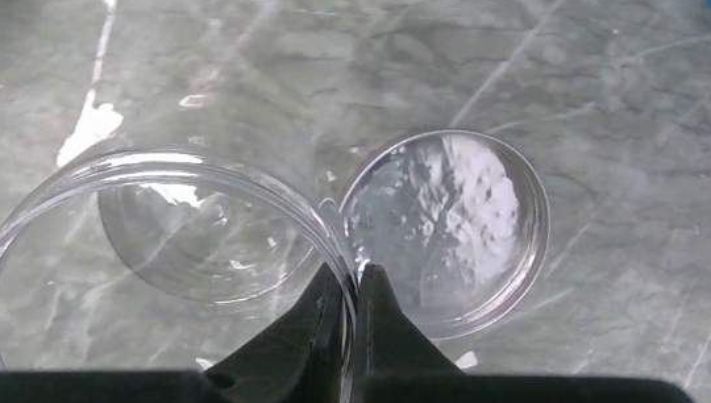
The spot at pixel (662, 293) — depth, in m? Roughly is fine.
I'd say 0.25 m.
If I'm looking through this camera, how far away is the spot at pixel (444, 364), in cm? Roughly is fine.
The spot at pixel (444, 364) sits about 8 cm away.
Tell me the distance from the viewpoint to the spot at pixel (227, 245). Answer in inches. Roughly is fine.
Somewhere near 9 in.
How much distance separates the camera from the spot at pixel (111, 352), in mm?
227 mm from the camera.
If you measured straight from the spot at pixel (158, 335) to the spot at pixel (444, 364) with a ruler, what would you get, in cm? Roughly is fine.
Around 17 cm.
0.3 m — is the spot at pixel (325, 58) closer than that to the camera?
Yes.
